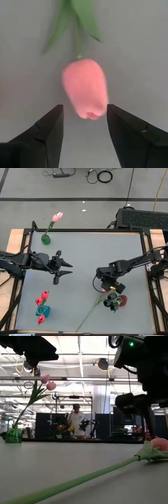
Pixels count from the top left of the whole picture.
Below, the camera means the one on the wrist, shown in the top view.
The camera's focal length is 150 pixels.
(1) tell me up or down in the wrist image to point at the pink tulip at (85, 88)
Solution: Up.
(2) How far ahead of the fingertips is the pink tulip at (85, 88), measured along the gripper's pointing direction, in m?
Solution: About 0.008 metres.
